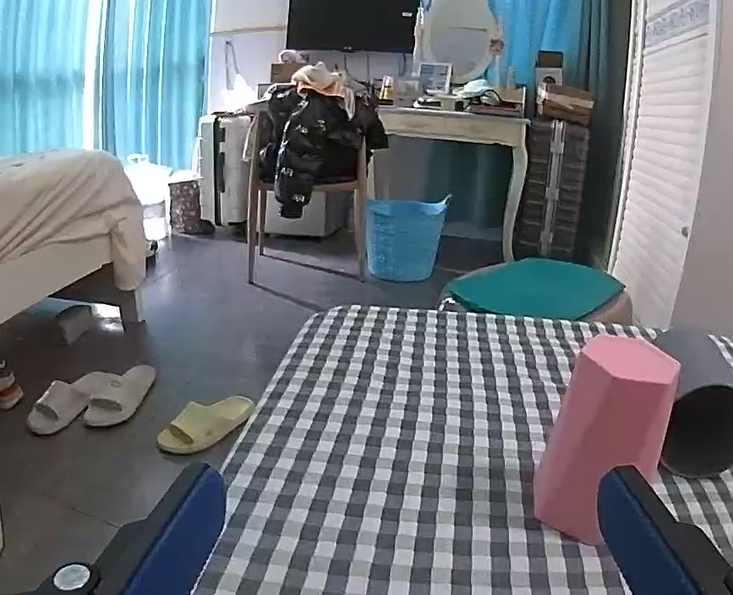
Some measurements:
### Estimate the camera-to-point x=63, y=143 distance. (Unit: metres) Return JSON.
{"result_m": 2.97}

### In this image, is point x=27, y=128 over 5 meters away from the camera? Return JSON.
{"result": false}

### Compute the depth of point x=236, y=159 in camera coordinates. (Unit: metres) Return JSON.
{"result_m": 2.59}

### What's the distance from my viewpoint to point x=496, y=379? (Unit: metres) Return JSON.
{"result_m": 0.39}

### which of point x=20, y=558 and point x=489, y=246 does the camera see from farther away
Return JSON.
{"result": "point x=489, y=246"}

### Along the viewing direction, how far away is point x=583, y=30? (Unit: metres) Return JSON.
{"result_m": 2.27}

